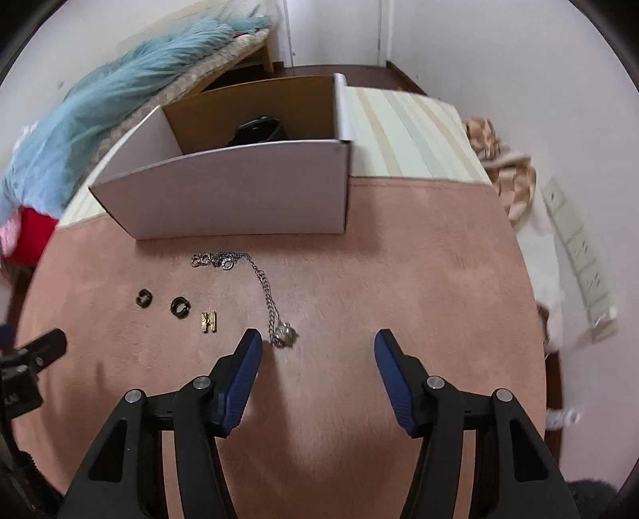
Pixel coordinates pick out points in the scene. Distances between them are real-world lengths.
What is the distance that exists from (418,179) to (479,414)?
185 millimetres

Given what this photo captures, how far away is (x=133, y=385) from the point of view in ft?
0.378

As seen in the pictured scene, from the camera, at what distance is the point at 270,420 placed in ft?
0.357

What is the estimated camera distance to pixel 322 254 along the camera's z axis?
15.5cm

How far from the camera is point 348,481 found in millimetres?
90

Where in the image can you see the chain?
[264, 284]

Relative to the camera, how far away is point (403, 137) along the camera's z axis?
0.726ft

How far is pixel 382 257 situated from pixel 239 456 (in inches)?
5.71

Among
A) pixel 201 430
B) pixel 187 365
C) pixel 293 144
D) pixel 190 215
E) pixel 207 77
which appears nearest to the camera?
pixel 201 430

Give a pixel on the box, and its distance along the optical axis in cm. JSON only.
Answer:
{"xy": [240, 192], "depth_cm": 13.0}

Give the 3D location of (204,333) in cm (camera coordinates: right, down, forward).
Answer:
(-6.8, 3.7, 13.3)

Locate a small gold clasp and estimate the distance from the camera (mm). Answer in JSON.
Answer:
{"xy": [209, 321], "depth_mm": 136}

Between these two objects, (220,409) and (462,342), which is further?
(462,342)

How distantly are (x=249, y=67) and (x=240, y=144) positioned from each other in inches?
94.40

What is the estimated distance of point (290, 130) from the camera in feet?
0.673

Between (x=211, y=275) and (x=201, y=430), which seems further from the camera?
(x=211, y=275)

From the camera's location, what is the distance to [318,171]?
11.7cm

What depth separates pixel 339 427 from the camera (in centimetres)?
10.6

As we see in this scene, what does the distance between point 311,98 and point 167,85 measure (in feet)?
2.153

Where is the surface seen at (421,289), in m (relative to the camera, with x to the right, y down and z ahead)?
(0.063, 0.011, 0.140)

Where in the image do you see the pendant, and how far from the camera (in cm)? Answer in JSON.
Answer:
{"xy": [284, 334], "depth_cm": 13.1}
